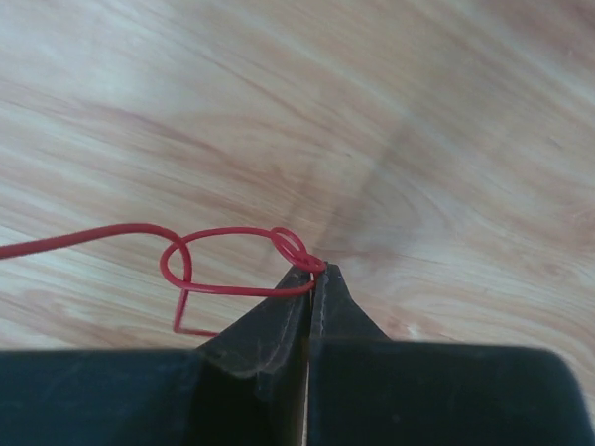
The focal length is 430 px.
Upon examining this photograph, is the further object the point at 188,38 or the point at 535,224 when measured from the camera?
the point at 535,224

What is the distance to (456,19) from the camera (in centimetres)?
11.8

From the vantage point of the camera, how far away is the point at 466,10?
117 millimetres

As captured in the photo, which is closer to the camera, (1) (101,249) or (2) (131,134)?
(2) (131,134)

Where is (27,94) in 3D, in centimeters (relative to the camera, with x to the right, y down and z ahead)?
(-8.3, -4.0, 13.6)

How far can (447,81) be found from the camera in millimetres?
127

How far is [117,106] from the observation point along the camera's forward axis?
0.447 feet

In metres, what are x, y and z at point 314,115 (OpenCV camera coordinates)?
(0.006, -0.034, 0.134)

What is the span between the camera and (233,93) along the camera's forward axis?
13.2cm

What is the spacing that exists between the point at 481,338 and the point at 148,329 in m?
0.141

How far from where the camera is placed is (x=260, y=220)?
0.154 metres

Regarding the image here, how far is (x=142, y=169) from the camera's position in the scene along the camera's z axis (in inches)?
5.76

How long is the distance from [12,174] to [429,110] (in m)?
0.141

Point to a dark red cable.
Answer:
[218, 261]

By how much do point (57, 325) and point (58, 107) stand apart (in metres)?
0.095

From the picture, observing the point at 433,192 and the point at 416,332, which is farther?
the point at 416,332

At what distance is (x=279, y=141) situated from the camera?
139 mm

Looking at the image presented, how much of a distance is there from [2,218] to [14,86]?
50 millimetres
